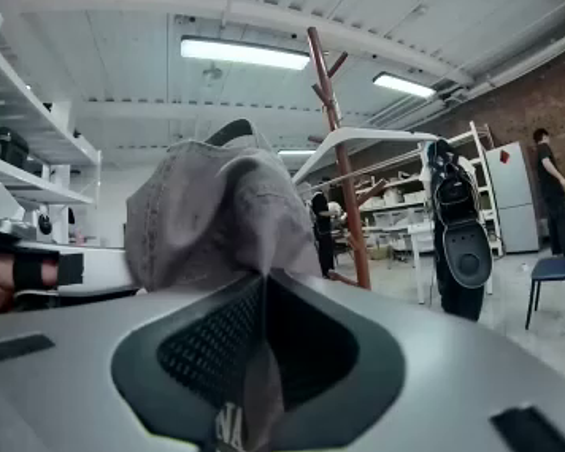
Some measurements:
Q: Between the spot at pixel (73, 19) and the spot at pixel (376, 233), what's closest to the camera?
A: spot at pixel (73, 19)
Q: Please tell me the depth of the cap at pixel (216, 218) as seen from the camera. [m] Digits only.
A: 0.13
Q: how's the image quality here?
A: Well lit but slightly soft
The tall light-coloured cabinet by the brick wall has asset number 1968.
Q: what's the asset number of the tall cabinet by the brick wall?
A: The cabinet's asset number is 1968.
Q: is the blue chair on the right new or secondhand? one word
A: Unknown
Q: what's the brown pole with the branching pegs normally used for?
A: It's normally used for hanging up coats, hats and bags.
Q: How far off is the cap at pixel (216, 218) from the spot at pixel (376, 233)? [m] Digits only.
A: 5.13
